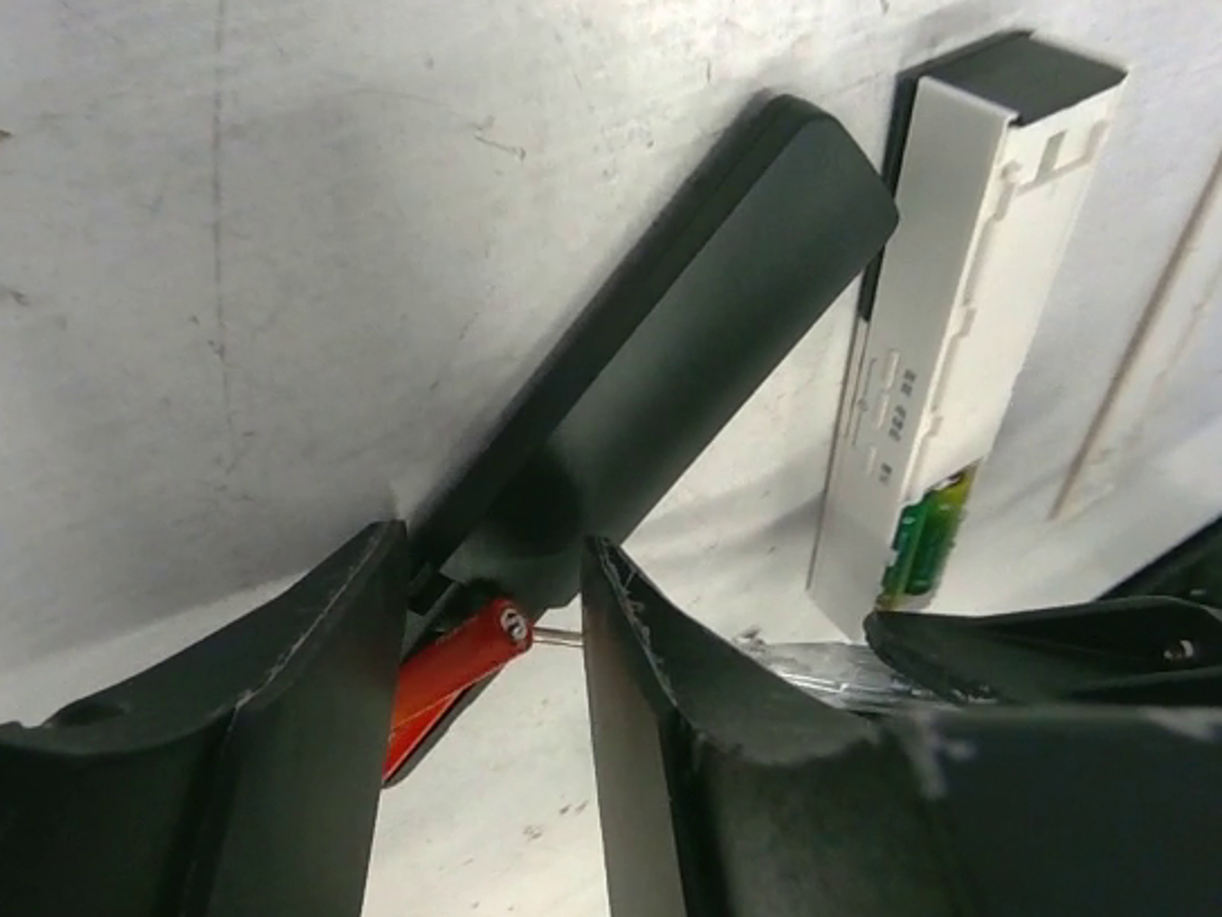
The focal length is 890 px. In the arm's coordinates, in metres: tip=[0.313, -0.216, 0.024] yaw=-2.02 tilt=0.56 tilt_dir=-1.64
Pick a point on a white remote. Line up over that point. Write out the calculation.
White remote: at (953, 282)
Where the gripper would land: (483, 539)
Error right in the picture ≈ 0.086 m
Error up in the picture ≈ 0.033 m
Picture right, in the arm's axes = (cos(yaw), sin(yaw)) = (cos(-2.02), sin(-2.02)) = (-0.434, -0.901)
Picture up, in the arm's axes = (-sin(yaw), cos(yaw)) = (0.901, -0.434)
Move = error right × picture right + error up × picture up = 0.086 × (-0.434, -0.901) + 0.033 × (0.901, -0.434) = (-0.008, -0.092) m
New position = tip + move = (0.313, -0.216) + (-0.008, -0.092) = (0.305, -0.308) m
Distance to move = √((-0.008)² + (-0.092)²) = 0.092 m
Already lined up (within 0.02 m)? 0.092 ≥ 0.02, so no
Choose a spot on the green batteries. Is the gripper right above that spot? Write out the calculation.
Green batteries: at (924, 536)
Where the gripper would land: (483, 539)
Error right in the picture ≈ 0.112 m
Error up in the picture ≈ -0.044 m
Picture right, in the arm's axes = (cos(yaw), sin(yaw)) = (cos(-2.02), sin(-2.02)) = (-0.434, -0.901)
Picture up, in the arm's axes = (-sin(yaw), cos(yaw)) = (0.901, -0.434)
Move = error right × picture right + error up × picture up = 0.112 × (-0.434, -0.901) + (-0.044) × (0.901, -0.434) = (-0.088, -0.082) m
New position = tip + move = (0.313, -0.216) + (-0.088, -0.082) = (0.225, -0.298) m
Distance to move = √((-0.088)² + (-0.082)²) = 0.120 m
Lined up (within 0.02 m)? 0.120 ≥ 0.02, so no
